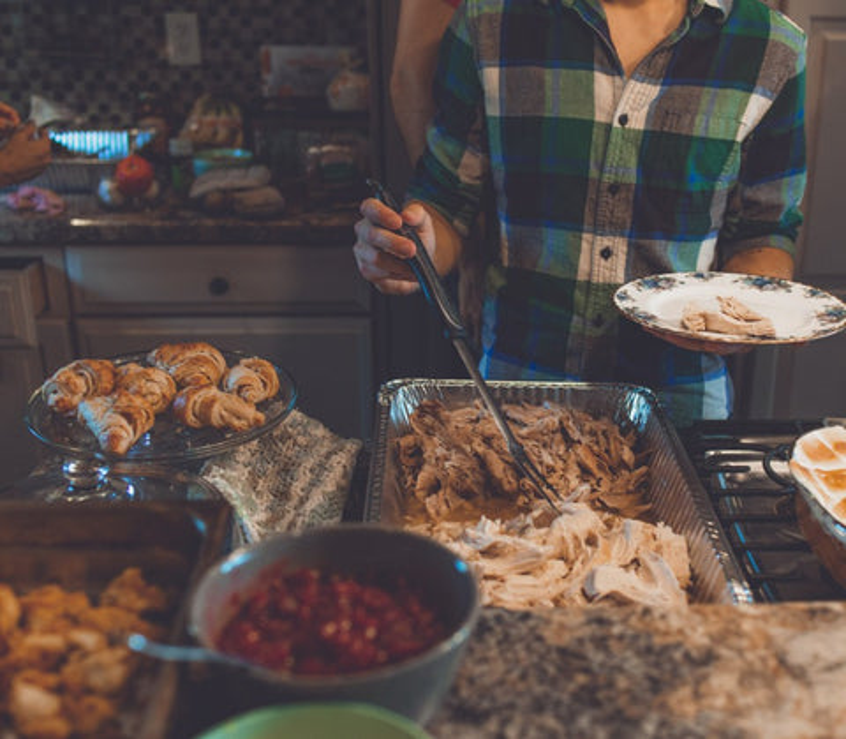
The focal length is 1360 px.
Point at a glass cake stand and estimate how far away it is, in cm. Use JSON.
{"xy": [141, 457], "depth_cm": 133.4}
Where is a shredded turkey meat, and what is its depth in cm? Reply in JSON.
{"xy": [520, 524], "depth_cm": 137.1}
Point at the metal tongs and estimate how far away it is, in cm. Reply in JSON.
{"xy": [462, 346], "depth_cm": 143.0}
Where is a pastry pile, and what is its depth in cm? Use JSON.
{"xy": [163, 392], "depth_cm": 146.2}
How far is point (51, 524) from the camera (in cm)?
110.5
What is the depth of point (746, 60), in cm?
173.3
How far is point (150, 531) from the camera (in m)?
1.106
